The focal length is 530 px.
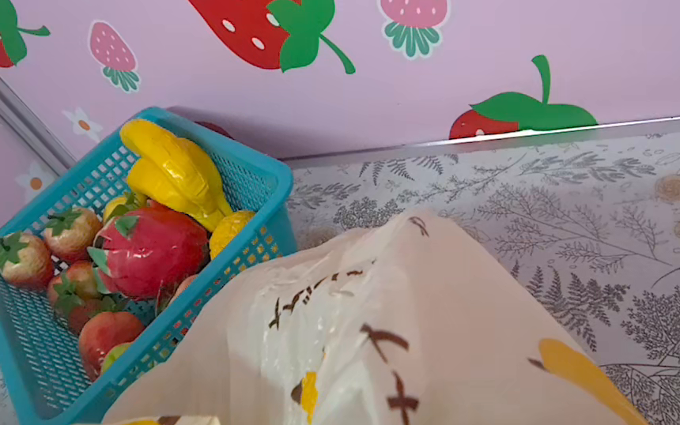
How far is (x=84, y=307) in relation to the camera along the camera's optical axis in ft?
1.912

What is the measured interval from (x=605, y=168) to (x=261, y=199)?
1.024ft

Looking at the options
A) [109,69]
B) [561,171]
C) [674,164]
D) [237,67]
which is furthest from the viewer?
[109,69]

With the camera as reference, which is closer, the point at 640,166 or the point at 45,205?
the point at 640,166

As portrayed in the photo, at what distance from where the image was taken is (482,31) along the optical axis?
480 mm

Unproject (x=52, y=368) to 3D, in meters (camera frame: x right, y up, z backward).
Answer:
(-0.253, -0.128, -0.488)

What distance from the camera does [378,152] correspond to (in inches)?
23.42

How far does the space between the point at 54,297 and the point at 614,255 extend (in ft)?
1.811

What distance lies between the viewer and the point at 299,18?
543 mm

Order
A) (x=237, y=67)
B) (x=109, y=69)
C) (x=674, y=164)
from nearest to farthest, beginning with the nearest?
(x=674, y=164), (x=237, y=67), (x=109, y=69)

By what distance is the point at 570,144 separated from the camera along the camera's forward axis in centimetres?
48.1

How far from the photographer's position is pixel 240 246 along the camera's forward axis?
41.9cm

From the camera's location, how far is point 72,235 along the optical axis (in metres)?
0.613

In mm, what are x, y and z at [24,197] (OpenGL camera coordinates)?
(-489, 24, -848)

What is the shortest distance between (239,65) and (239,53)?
0.017 metres

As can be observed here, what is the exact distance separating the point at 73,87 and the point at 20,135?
0.152 meters

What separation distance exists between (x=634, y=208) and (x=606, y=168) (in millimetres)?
48

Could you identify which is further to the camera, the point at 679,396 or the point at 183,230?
the point at 183,230

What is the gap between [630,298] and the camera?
1.206 ft

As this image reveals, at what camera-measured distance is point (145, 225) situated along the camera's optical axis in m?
0.521

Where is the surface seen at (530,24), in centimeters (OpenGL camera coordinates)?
(17.0, 15.8, -45.9)

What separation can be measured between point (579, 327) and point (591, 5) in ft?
0.814

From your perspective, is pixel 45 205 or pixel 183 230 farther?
pixel 45 205
